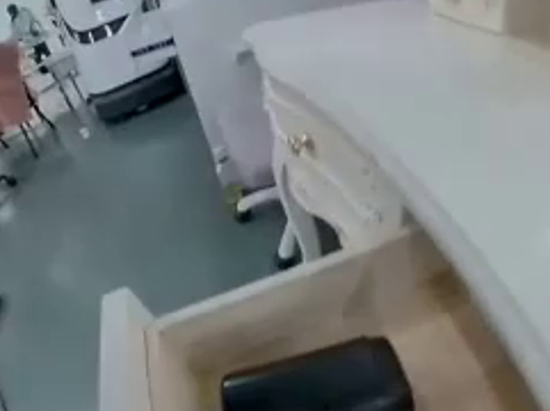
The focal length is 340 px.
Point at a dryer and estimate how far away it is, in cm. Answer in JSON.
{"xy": [311, 380], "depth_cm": 22.4}
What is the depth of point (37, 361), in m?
1.052
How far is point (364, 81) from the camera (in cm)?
35.5
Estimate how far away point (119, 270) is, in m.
1.271
